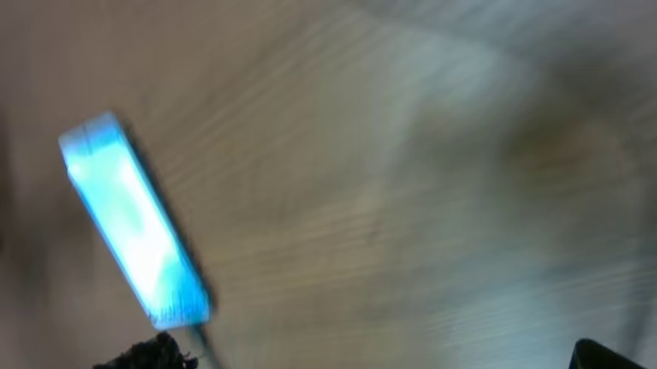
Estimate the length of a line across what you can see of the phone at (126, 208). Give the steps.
Physical size ≈ 18.2 cm
Endpoints: (80, 125), (191, 325)
Size in the image = sqrt((191 - 80)^2 + (325 - 125)^2) = 229 px
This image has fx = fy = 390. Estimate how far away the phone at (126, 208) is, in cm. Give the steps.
Depth = focal length * physical size / size in the image = 390 * 18.2 / 229 = 31.0 cm
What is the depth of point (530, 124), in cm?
19.8
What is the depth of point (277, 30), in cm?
22.0
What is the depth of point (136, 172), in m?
0.281
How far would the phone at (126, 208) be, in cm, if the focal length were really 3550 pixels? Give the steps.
Depth = focal length * physical size / size in the image = 3550 * 18.2 / 229 = 282.1 cm
